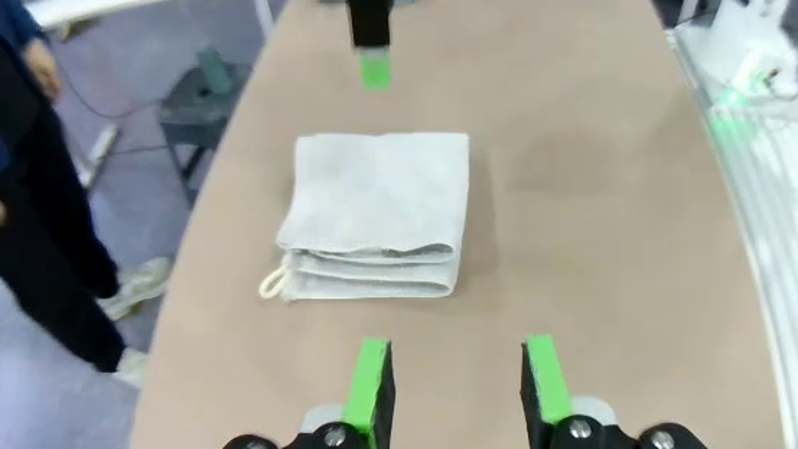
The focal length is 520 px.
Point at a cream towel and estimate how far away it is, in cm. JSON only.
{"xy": [380, 211], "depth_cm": 52.4}
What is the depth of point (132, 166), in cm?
177.4
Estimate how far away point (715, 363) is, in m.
0.428
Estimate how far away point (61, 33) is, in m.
2.423
